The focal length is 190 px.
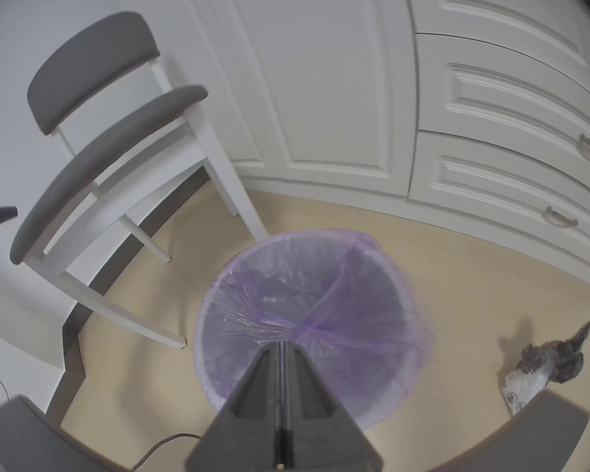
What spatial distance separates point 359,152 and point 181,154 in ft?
1.282

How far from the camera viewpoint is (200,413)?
0.288m

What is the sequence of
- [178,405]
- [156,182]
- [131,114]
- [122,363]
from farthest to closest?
[122,363] → [178,405] → [156,182] → [131,114]

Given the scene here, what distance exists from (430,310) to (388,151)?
0.358 meters

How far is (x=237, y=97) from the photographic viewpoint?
18.22 inches

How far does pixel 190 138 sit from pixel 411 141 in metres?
0.412

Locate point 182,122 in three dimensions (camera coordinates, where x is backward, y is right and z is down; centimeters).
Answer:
(-19.0, -13.4, -14.1)

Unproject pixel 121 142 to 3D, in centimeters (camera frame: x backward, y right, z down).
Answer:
(-14.4, -18.3, -10.4)

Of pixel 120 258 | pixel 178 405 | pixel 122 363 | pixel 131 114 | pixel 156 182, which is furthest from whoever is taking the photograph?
pixel 120 258

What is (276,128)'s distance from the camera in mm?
498

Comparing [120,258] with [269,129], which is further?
[120,258]

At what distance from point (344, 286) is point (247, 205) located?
197mm

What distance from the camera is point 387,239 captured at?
0.492 metres

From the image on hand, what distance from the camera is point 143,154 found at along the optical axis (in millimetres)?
180

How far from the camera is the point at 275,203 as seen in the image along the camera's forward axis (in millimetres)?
714

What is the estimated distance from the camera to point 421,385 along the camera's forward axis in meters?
0.257

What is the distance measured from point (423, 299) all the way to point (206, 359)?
427 mm

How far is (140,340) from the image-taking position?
0.438m

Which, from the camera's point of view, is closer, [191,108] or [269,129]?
[191,108]

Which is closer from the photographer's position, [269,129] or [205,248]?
[269,129]

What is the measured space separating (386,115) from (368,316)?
0.381 m

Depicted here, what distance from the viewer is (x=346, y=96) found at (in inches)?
13.66

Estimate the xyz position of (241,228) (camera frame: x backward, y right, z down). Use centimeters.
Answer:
(-66.6, -19.1, -2.7)
